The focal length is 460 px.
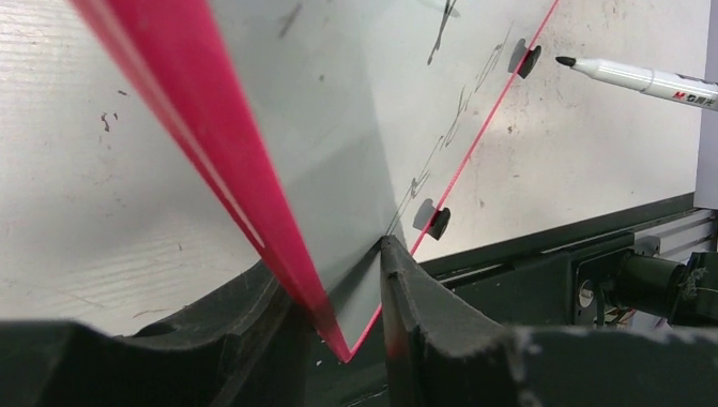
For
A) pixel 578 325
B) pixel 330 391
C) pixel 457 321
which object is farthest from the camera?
pixel 578 325

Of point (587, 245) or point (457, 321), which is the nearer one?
point (457, 321)

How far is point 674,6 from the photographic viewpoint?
0.549 meters

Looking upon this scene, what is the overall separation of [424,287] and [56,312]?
0.199 m

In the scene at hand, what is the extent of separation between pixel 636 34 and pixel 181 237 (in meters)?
0.519

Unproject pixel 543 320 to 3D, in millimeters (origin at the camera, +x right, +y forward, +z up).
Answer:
(184, 462, -116)

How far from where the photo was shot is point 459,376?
43 millimetres

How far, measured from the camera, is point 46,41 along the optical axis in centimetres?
19.9

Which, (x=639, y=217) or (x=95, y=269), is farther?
(x=639, y=217)

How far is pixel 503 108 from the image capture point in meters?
0.386

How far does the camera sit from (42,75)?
0.655 feet

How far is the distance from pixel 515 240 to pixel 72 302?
13.57 inches

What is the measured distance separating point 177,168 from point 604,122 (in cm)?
43.7

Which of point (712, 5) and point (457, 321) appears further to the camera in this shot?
point (712, 5)

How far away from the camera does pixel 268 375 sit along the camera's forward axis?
0.083m

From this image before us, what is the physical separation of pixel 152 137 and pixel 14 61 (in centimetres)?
6.3

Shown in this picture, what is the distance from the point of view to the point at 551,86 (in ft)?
1.380

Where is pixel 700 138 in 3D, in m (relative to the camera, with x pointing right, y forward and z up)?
(0.520, 0.693, 0.099)

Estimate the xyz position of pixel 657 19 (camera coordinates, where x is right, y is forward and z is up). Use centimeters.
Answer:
(34.8, 52.7, 21.4)

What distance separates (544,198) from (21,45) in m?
0.408

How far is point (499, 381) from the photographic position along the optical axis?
1.28 inches

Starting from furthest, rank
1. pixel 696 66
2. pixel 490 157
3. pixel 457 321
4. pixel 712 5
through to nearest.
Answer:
1. pixel 712 5
2. pixel 696 66
3. pixel 490 157
4. pixel 457 321

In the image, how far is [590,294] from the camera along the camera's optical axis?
496mm
